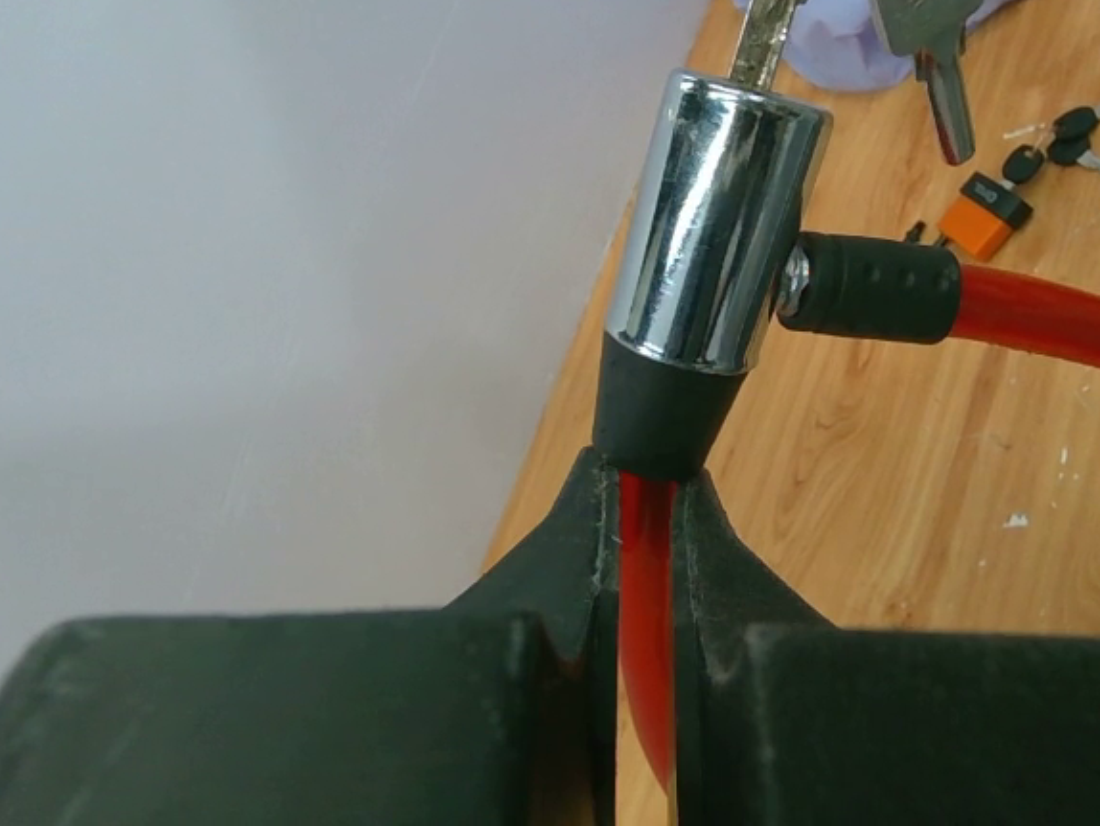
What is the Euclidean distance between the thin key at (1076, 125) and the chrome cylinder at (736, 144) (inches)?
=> About 18.3 in
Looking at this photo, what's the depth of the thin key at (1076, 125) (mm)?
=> About 488 mm
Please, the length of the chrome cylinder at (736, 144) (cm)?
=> About 3.8 cm
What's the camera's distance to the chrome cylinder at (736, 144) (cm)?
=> About 10.8 cm
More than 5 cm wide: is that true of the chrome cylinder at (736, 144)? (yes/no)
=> No
